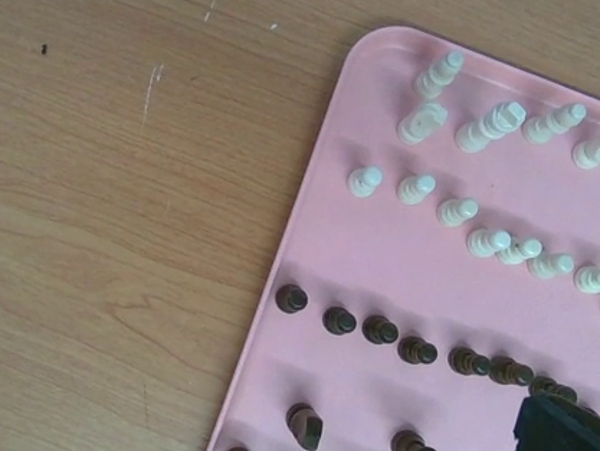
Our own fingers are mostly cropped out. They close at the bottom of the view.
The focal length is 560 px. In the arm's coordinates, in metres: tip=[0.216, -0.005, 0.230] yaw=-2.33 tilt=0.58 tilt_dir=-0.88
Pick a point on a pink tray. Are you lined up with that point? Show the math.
Pink tray: at (377, 255)
Spot straight below the gripper: (223, 346)
Offset right in the picture ≈ 0.087 m
Offset up in the picture ≈ 0.049 m
Picture right, in the arm's axes = (cos(yaw), sin(yaw)) = (cos(-2.33), sin(-2.33)) = (-0.688, -0.725)
Picture up, in the arm's axes = (-sin(yaw), cos(yaw)) = (0.725, -0.688)
Move = offset right × picture right + offset up × picture up = 0.087 × (-0.688, -0.725) + 0.049 × (0.725, -0.688) = (-0.024, -0.097) m
Target = tip + move = (0.216, -0.005) + (-0.024, -0.097) = (0.192, -0.102) m
Length of the move = √((-0.024)² + (-0.097)²) = 0.100 m
Lined up (within 0.02 m)? 0.100 ≥ 0.02, so no
